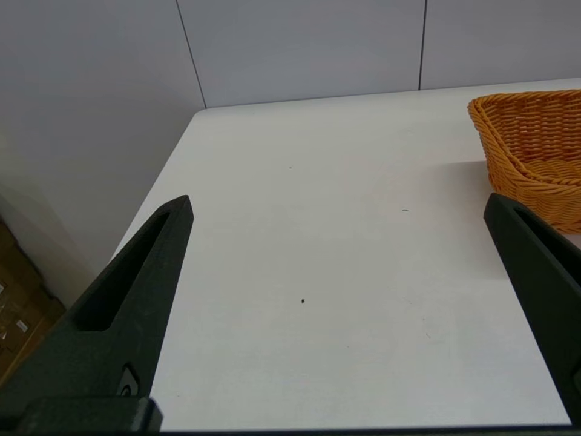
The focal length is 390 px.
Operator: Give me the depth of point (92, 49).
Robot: Close to 69.3cm.
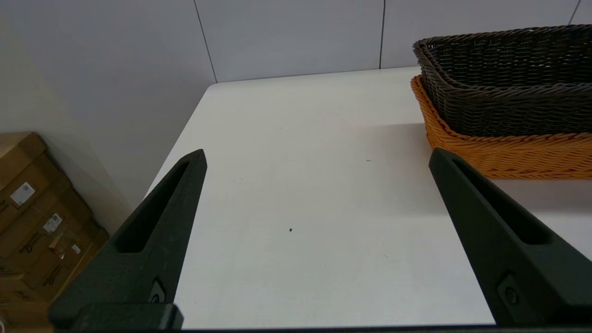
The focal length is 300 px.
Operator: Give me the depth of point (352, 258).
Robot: Close to 33.0cm.
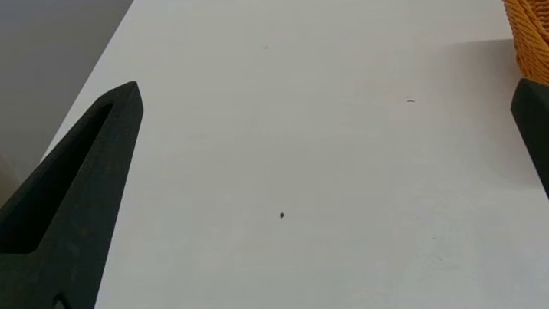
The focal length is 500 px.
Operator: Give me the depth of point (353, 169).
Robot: Close to 39.7cm.
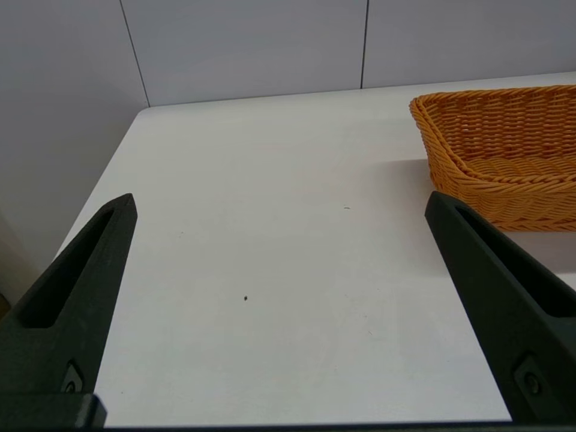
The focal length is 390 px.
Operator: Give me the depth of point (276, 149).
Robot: Close to 57.1cm.
